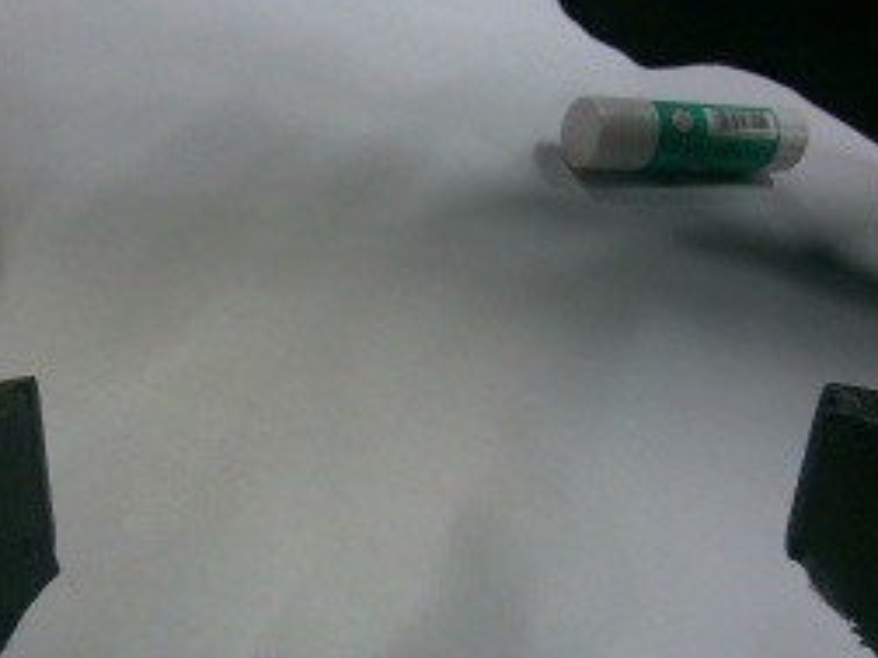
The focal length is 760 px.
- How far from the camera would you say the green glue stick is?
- Roughly 272 millimetres.
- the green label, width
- Roughly 24 millimetres.
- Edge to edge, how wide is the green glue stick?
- Roughly 25 millimetres.
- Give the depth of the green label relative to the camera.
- Roughly 281 millimetres.
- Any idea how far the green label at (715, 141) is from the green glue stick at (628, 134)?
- Roughly 37 millimetres.
